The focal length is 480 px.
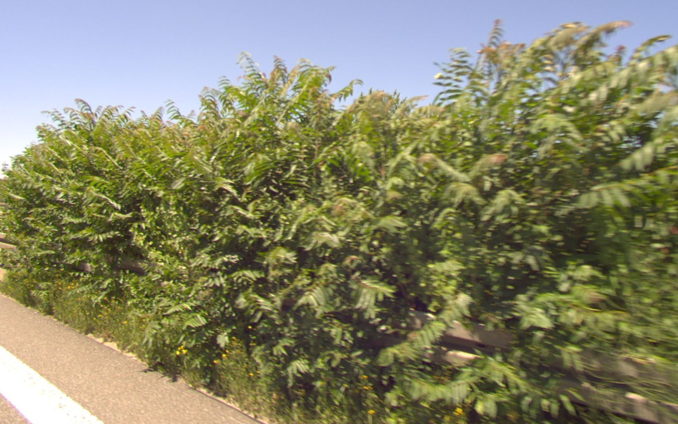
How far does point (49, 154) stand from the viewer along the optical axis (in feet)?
22.7

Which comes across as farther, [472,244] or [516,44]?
[516,44]

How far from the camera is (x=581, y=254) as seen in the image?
2.39m

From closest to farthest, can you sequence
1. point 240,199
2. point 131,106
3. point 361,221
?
point 361,221, point 240,199, point 131,106

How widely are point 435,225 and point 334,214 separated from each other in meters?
0.77

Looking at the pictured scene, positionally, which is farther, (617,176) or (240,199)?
(240,199)

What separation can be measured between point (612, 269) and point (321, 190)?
7.65 ft

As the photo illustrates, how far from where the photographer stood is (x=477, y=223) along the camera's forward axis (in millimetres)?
2740

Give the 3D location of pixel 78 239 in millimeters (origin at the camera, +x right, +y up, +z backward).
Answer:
(-9357, -961, -17580)

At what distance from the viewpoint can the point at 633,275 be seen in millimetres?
2168

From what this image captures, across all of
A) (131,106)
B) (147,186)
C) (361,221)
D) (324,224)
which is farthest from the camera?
(131,106)

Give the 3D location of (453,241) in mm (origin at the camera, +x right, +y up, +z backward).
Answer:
(678, -168, -2842)

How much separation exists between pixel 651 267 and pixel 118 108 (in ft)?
21.4

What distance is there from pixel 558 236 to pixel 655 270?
1.41 feet

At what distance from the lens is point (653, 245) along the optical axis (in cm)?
221

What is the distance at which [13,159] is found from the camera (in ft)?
23.6

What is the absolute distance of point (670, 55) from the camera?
2.20 meters

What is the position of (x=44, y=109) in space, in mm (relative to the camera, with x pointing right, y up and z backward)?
(-3948, 1337, -6475)

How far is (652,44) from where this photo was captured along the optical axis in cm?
224

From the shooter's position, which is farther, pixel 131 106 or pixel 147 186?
pixel 131 106

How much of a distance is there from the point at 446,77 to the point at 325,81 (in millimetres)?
898

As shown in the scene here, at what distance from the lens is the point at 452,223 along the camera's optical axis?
3.10m

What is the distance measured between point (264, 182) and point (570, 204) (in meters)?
2.41
